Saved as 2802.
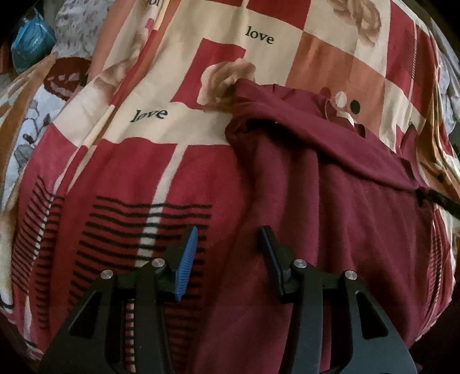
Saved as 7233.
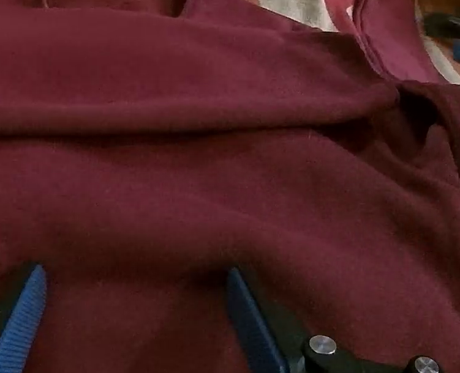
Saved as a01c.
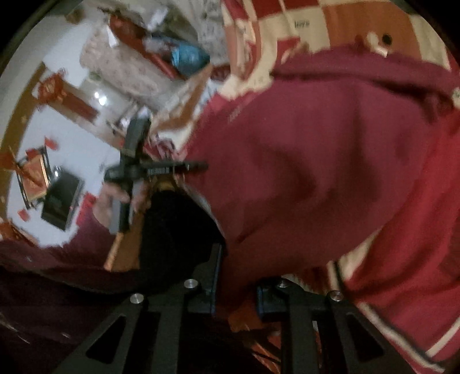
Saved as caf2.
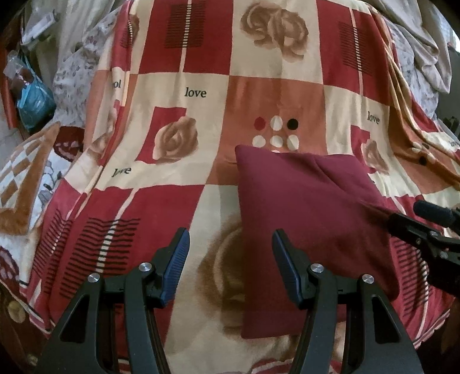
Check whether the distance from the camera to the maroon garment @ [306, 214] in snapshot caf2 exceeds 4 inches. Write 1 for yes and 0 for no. 1
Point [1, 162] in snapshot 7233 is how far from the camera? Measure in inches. 4.5 inches, roughly.
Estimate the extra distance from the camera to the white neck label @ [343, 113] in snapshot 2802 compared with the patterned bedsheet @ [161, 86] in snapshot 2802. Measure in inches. Around 2.3 inches, I think.
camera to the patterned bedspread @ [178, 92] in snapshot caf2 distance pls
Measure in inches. About 15.9 inches.
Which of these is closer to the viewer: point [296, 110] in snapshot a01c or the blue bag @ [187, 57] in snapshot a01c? Looks like point [296, 110] in snapshot a01c.
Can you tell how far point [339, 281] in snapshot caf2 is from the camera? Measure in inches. It's roughly 2.7 inches from the lens.
